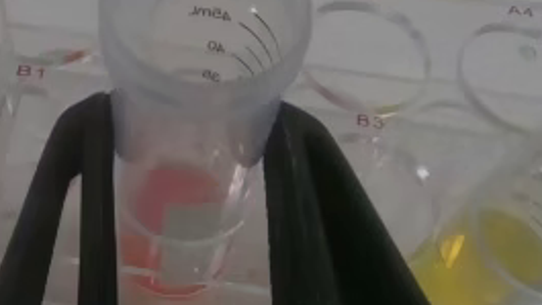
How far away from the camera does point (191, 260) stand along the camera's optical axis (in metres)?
0.144

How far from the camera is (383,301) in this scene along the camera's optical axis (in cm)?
8.8

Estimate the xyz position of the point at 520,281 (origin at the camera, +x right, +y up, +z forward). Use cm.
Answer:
(5.3, -2.8, 16.0)

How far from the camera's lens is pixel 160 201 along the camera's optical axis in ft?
0.411

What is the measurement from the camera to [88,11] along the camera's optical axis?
0.750 ft

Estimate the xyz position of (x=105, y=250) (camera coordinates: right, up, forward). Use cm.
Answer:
(-2.4, -1.4, 9.2)

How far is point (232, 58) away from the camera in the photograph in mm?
118

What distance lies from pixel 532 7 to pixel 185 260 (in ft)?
0.609

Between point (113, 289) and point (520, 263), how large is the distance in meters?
0.101

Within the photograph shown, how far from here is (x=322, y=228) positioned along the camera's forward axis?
0.098 meters

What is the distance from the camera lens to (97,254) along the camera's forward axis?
9.1cm

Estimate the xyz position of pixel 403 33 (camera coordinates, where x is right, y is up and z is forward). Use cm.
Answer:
(4.4, 4.1, 24.6)

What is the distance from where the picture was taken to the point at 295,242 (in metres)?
0.097

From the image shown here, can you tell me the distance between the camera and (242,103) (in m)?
0.102
